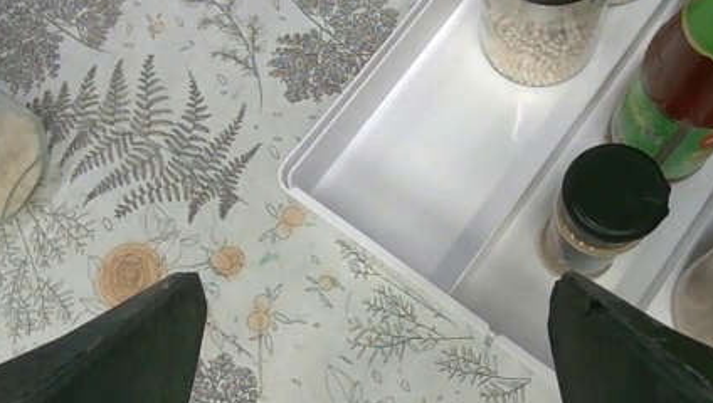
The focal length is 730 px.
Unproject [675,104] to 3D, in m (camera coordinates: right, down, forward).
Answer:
(0.133, -0.040, 0.299)

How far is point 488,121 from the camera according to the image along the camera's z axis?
40.8 cm

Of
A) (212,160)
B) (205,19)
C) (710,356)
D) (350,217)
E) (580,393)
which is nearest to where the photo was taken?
(710,356)

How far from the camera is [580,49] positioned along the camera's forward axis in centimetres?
38.1

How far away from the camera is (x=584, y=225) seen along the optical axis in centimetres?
28.1

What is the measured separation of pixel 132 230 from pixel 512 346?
0.225m

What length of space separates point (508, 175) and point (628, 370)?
303 mm

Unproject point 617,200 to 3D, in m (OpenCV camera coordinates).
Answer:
(0.102, 0.000, 0.280)

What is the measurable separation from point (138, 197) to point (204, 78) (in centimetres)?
8.2

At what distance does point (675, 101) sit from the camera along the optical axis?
29.8 centimetres

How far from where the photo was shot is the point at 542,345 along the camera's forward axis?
14.48 inches

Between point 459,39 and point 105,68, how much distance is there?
0.220 m

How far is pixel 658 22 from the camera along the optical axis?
1.353ft

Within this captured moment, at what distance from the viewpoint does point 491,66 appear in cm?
41.5

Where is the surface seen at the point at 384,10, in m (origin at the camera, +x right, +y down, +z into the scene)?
(0.017, -0.116, 0.442)

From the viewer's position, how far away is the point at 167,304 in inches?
5.01

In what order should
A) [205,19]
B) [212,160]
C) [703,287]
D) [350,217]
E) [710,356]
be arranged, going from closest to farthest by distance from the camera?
[710,356] < [703,287] < [350,217] < [212,160] < [205,19]

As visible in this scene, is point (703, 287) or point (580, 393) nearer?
point (580, 393)

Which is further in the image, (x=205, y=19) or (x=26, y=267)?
(x=205, y=19)

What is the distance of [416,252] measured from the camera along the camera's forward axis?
1.287ft

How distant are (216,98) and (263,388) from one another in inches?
6.83

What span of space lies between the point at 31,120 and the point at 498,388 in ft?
0.956

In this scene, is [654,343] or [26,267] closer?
[654,343]
